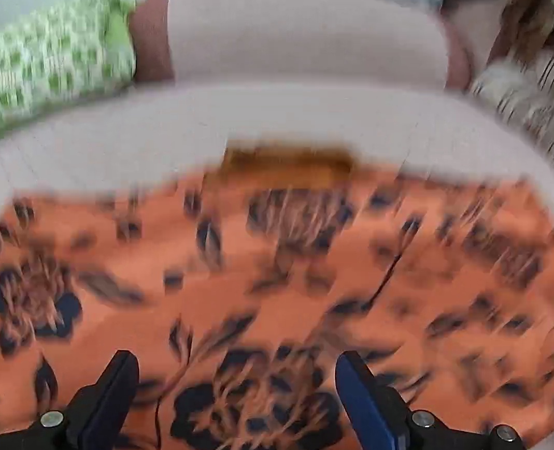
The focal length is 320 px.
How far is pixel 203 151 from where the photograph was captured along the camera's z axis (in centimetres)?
33.4

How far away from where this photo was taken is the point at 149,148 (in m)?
0.345

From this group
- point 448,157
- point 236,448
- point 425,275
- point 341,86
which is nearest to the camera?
point 236,448

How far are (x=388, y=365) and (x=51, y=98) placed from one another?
22.48 inches

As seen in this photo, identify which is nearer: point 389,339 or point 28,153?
point 389,339

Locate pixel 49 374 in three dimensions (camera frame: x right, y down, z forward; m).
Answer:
(-0.117, 0.075, 0.121)

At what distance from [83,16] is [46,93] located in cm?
17.5

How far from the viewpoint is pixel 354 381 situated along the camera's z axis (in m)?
0.092

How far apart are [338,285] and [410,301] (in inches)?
1.82

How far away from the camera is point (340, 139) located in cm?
36.4

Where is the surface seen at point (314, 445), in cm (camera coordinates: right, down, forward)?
(1.9, 9.1, 11.0)

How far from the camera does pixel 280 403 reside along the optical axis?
0.407 feet

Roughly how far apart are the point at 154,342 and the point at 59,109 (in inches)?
19.26

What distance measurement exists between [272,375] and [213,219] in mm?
107

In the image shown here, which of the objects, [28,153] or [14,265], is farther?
[28,153]

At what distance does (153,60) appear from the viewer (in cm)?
52.9

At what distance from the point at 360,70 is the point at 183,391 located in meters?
0.638

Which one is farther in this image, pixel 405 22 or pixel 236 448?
pixel 405 22

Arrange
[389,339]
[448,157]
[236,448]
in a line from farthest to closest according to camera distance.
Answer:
[448,157], [389,339], [236,448]

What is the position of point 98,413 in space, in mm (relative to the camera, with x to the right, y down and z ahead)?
(-47, 50, 64)

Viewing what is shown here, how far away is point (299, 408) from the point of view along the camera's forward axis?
12.2 cm

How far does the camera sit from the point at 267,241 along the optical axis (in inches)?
7.78

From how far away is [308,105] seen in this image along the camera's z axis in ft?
1.461
